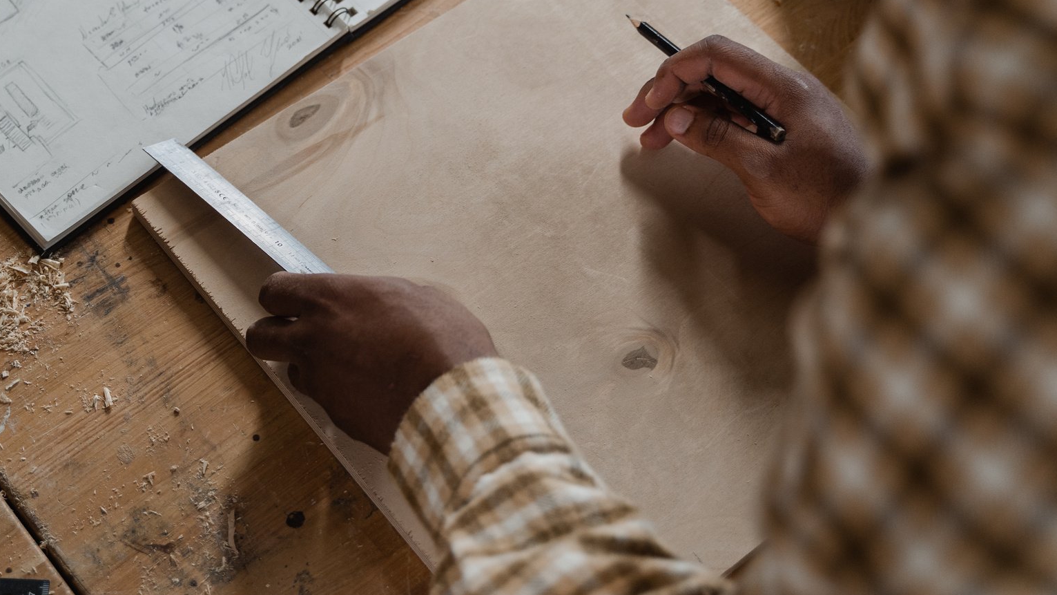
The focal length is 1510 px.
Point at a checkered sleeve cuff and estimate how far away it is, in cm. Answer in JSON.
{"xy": [469, 434], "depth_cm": 72.1}
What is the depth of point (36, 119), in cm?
91.3
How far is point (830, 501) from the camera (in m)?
0.512
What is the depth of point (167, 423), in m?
0.829
